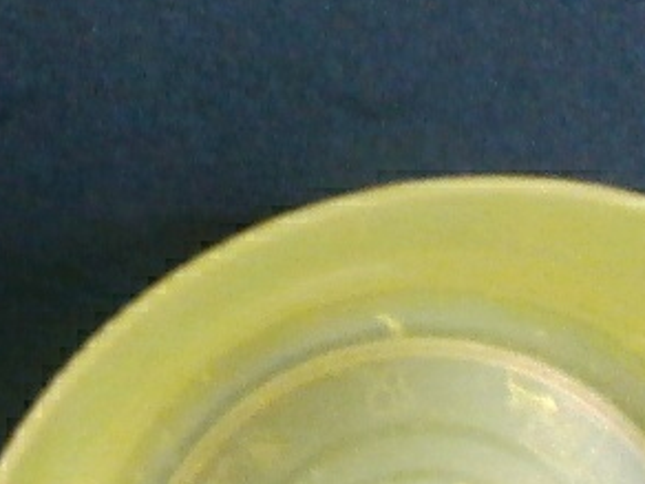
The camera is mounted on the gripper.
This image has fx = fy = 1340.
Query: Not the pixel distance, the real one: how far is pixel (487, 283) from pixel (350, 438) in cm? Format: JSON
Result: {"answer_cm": 3.0}
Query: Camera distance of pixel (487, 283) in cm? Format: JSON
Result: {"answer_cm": 18.2}
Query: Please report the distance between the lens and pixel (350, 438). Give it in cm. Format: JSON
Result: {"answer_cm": 19.1}
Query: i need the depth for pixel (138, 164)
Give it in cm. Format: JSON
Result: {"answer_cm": 19.1}
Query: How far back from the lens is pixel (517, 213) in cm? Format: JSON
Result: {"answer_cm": 15.3}
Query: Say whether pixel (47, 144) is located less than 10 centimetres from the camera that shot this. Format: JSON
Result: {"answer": false}
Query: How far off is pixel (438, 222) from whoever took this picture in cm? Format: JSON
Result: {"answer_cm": 15.7}
